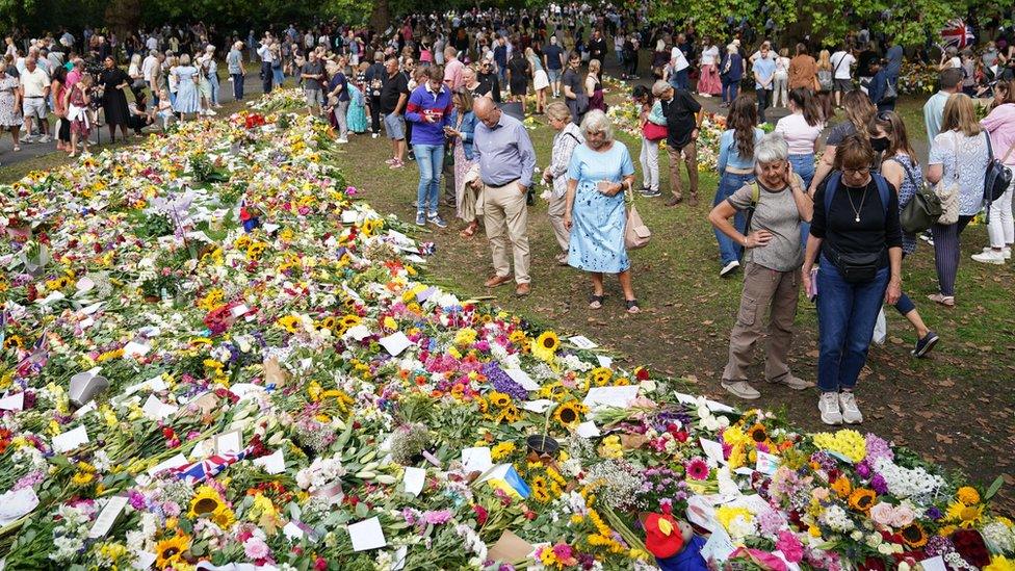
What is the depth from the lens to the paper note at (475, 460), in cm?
537.9
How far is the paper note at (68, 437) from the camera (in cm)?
571.1
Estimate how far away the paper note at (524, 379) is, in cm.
647.3
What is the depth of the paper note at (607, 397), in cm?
618.8
